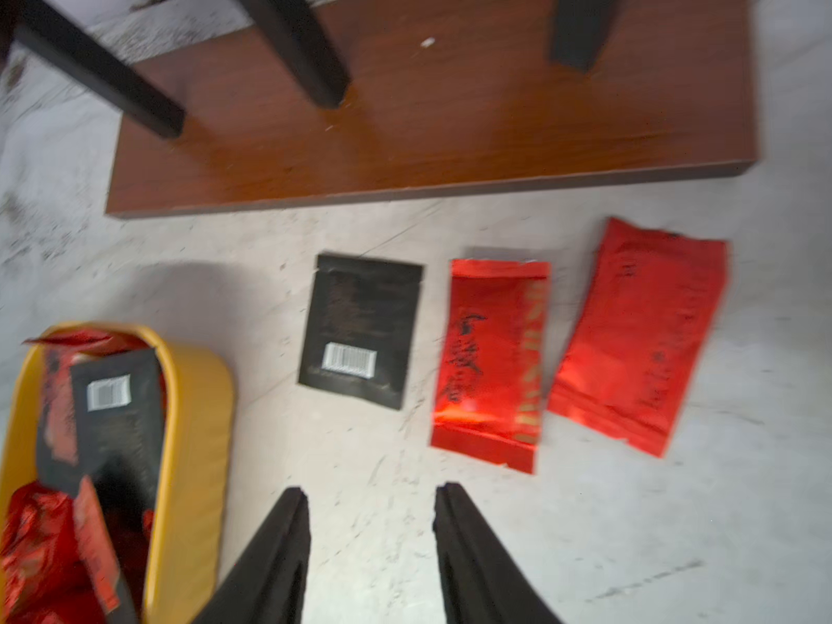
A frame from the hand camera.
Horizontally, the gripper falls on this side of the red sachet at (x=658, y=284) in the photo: left
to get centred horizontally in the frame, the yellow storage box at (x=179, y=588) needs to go right.
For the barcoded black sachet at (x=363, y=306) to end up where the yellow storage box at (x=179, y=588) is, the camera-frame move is 110 millimeters left, 158 millimeters down and 27 millimeters back.
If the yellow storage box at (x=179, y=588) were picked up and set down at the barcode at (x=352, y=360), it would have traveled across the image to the right.
